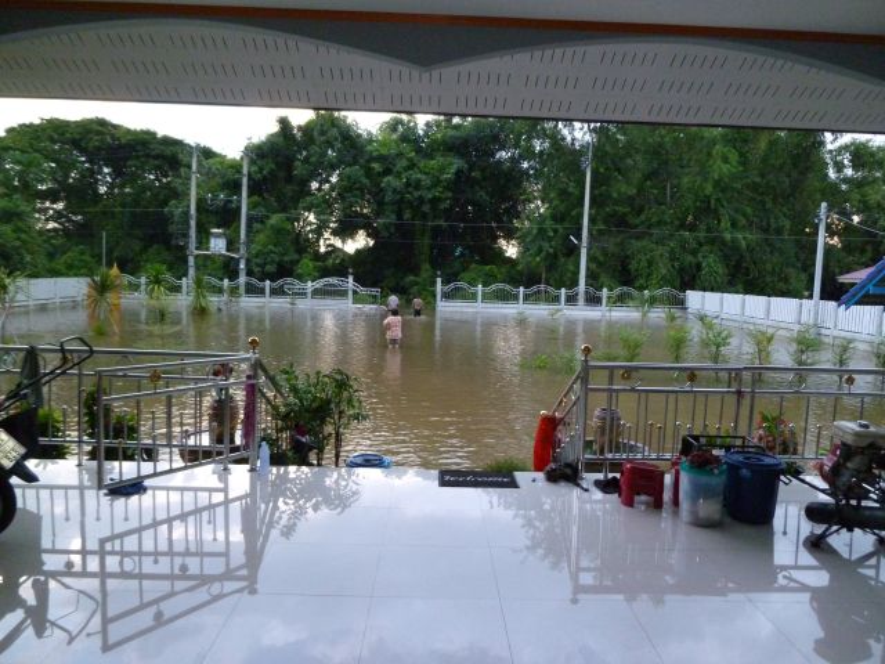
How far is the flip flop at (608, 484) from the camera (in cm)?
463.7
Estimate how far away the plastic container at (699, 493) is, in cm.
402.7
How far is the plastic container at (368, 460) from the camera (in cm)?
542.6
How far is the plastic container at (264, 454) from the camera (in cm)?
470.7
